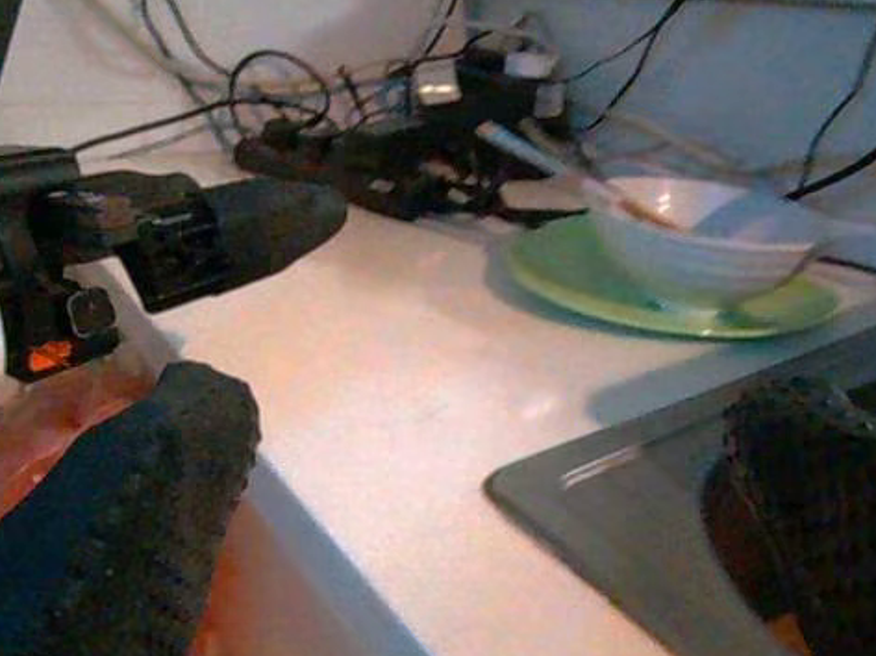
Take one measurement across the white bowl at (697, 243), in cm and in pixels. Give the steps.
Actual size ≈ 12.3 cm
Endpoints: (598, 233), (810, 256)
Size in pixels = √((810 − 598)² + (256 − 233)²) = 213 px
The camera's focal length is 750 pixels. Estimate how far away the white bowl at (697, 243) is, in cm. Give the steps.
Depth = focal length × actual size ÷ size in pixels = 750 × 12.3 ÷ 213 = 43.3 cm
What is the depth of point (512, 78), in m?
0.78
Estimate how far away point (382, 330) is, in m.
0.44
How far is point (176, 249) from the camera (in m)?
0.20
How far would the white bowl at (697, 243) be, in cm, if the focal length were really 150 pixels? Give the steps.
Depth = focal length × actual size ÷ size in pixels = 150 × 12.3 ÷ 213 = 8.7 cm
